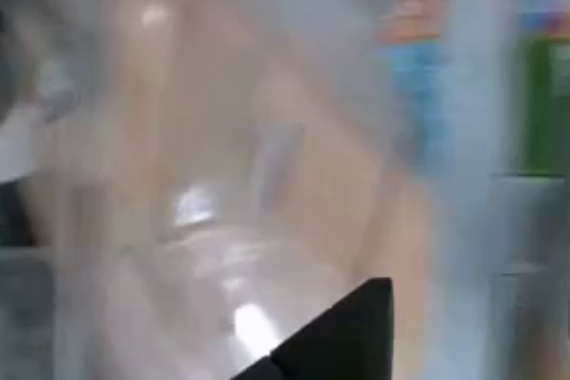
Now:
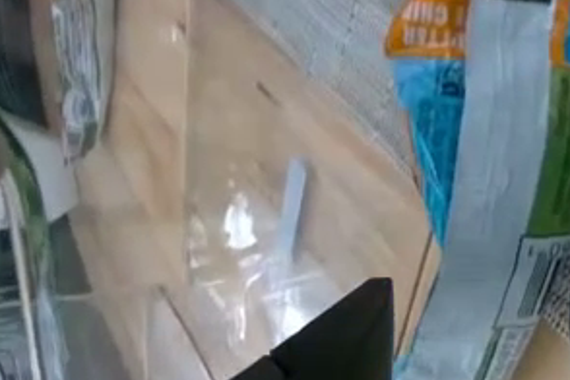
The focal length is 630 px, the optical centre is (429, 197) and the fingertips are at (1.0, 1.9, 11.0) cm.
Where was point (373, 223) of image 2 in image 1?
[349, 187]
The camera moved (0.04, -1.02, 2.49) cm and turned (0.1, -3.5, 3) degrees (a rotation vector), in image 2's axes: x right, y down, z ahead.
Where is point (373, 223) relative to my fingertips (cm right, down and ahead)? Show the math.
In image 1: (349, 187)
Lens distortion: small
With the camera's turn undone = (349, 187) rotated by (-0.1, 3.5, -3) degrees = (387, 191)
Shift in y = 191 − 223 = -32 px
Pixels from centre = 191 − 197 = -6 px
Depth = (focal length × move down − pixels from centre × move ahead) ÷ shift = (630 × (-1.02) − (-6) × 2.49) ÷ (-32) = (-642.6 − (-14.94)) ÷ (-32) = -627.66 ÷ (-32) = 19.6 cm
Right of the camera = (x − centre x) × depth ÷ focal length = (373 − 429) × 19.6 ÷ 630 = -1.7 cm
Down from the camera = (y − centre y) × depth ÷ focal length = (223 − 197) × 19.6 ÷ 630 = 0.8 cm
From the fingertips = (right, down, depth) − fingertips = (-1.7, 0.8, 19.6) − (1.0, 1.9, 11.0) = (-2.7, -1.1, 8.6) cm
Between the fingers? no
